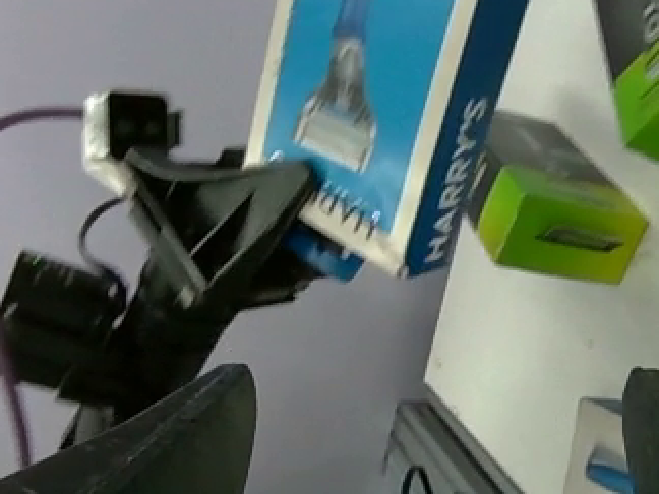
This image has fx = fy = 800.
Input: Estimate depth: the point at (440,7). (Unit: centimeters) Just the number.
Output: 31.4
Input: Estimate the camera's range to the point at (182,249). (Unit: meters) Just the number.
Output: 0.413
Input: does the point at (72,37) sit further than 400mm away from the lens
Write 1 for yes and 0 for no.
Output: 1
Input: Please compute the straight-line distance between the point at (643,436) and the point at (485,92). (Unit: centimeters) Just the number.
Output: 22.4
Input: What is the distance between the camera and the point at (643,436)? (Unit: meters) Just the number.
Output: 0.125
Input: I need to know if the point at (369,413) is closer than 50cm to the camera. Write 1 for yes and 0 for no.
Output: 0
